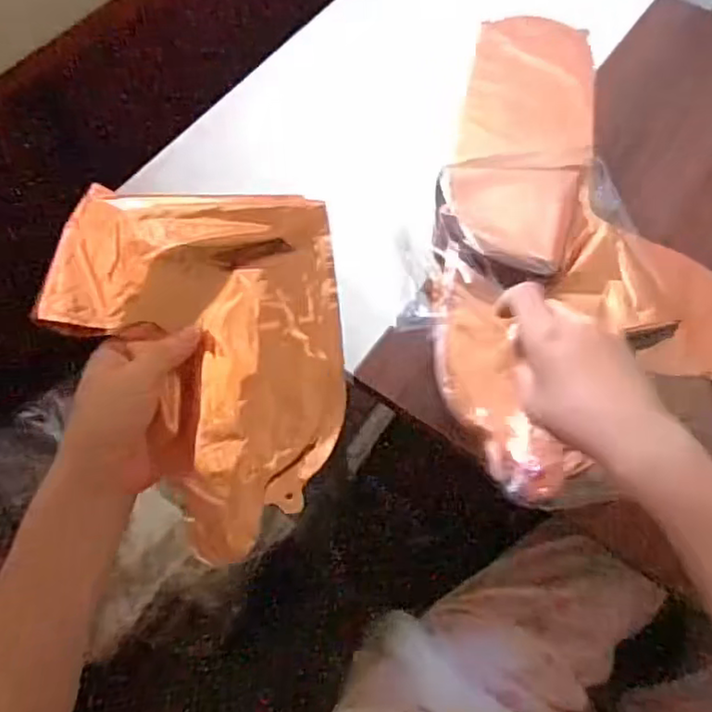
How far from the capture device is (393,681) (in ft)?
1.850

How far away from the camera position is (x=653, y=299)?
505 millimetres

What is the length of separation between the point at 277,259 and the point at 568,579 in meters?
0.387

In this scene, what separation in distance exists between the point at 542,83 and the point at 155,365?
1.604 feet

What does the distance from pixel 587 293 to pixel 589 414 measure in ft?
0.711

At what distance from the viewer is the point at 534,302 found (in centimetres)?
36.8

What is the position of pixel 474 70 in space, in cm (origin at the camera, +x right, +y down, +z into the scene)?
(12.1, -29.1, 64.1)

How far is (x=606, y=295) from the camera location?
501 mm

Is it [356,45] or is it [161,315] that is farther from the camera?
[356,45]

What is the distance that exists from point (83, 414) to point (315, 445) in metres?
0.133

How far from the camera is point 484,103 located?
62.6 cm

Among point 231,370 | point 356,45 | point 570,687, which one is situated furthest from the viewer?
point 356,45

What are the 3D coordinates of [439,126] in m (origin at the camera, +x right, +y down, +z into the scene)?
(0.082, -0.225, 0.615)

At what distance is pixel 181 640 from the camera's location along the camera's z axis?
1.414ft

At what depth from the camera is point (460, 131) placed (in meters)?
0.611

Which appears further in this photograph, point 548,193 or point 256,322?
point 548,193

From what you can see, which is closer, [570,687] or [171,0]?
[570,687]

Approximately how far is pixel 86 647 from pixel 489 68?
2.015 ft

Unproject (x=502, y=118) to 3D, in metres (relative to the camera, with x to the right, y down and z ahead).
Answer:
(0.144, -0.234, 0.618)

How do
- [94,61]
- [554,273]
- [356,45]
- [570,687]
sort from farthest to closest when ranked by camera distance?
[94,61]
[356,45]
[570,687]
[554,273]

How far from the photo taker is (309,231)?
0.400 m

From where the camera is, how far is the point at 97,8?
764mm

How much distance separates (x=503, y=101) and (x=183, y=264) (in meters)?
0.397
